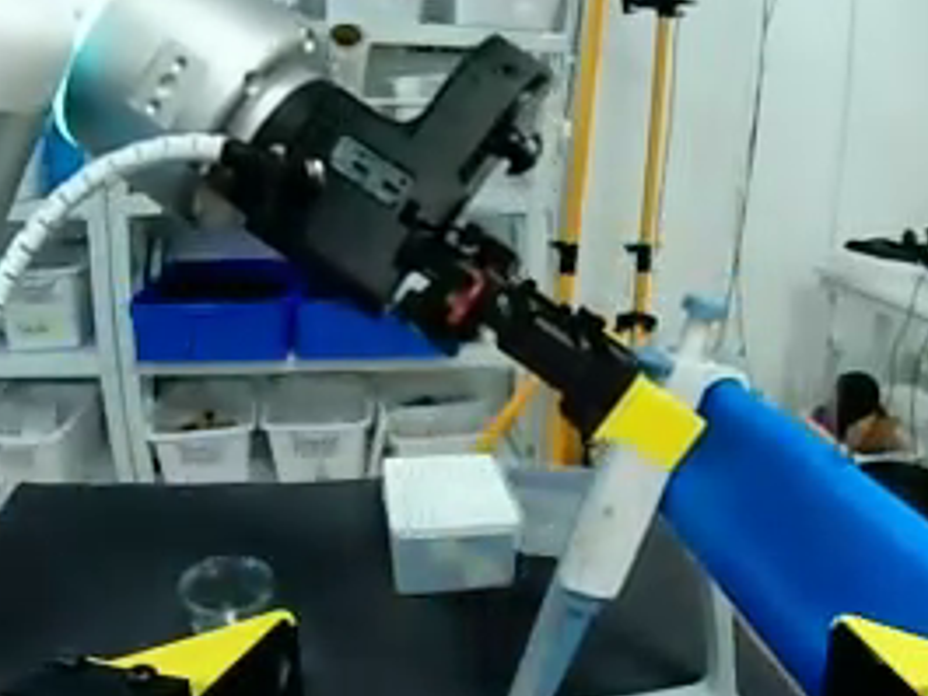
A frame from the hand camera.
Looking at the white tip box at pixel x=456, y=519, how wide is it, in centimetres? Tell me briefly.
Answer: The width across the white tip box at pixel x=456, y=519 works out to 10.4 cm.
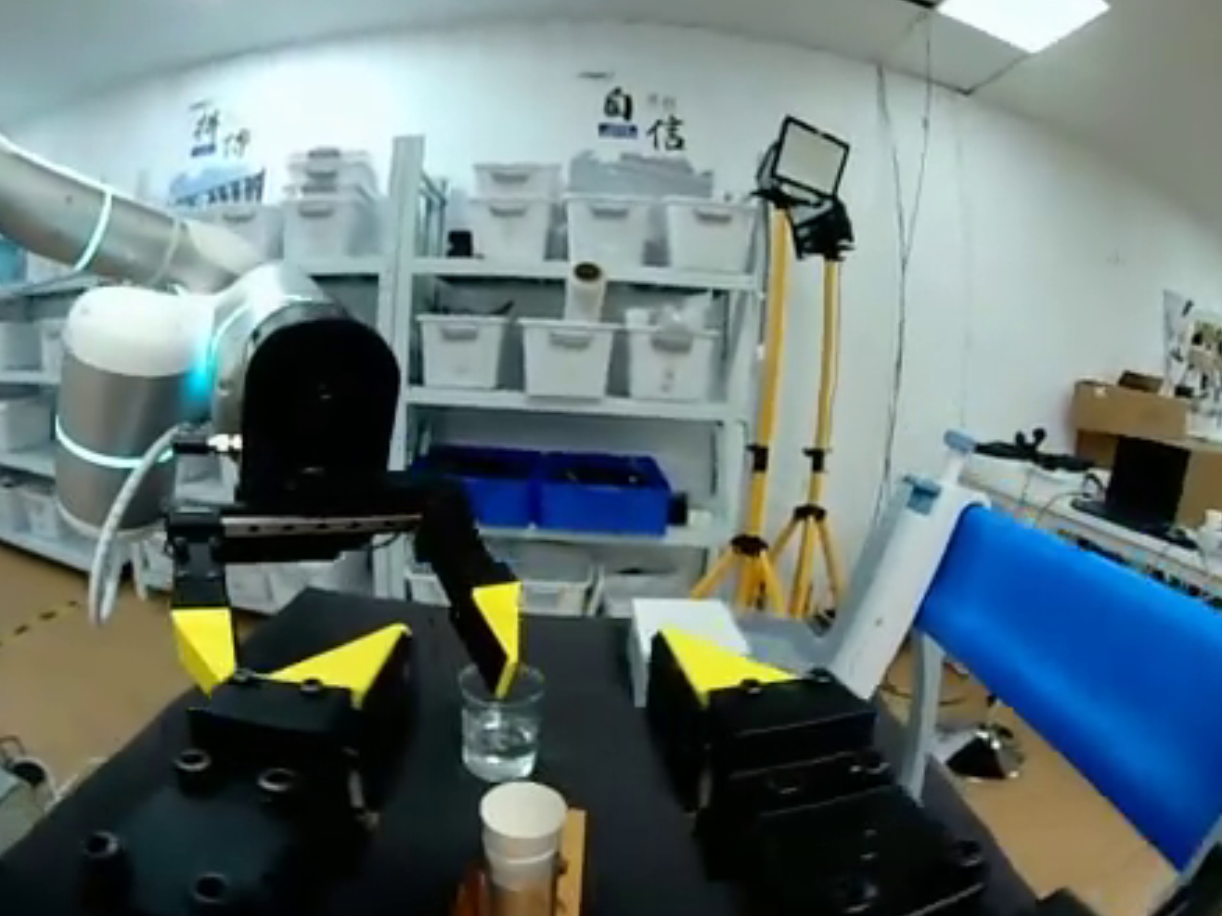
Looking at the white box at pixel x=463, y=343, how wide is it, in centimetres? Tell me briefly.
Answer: The width across the white box at pixel x=463, y=343 works out to 24.4 cm.
